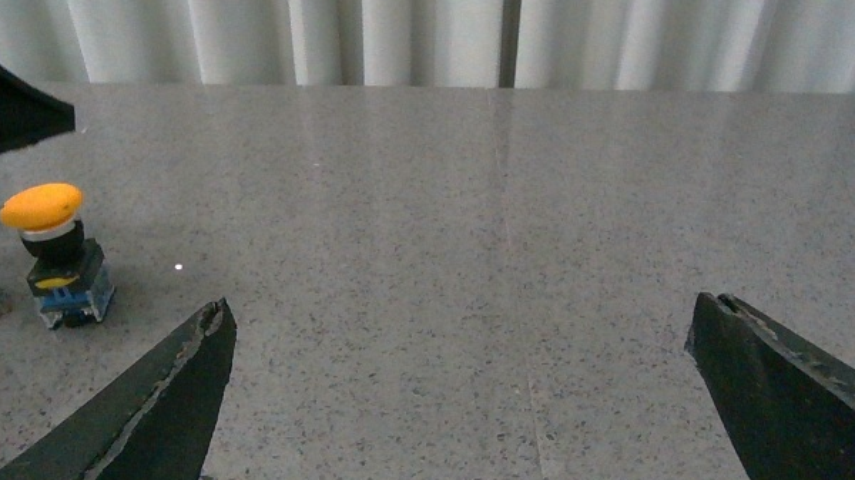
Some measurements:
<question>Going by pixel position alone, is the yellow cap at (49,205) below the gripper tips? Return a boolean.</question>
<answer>False.</answer>
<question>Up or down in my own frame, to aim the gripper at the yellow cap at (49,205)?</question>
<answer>Down.</answer>
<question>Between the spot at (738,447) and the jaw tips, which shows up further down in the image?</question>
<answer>The spot at (738,447).</answer>
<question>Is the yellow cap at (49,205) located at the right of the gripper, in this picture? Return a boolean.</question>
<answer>False</answer>
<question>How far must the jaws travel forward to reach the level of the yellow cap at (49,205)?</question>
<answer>0.173 m.</answer>
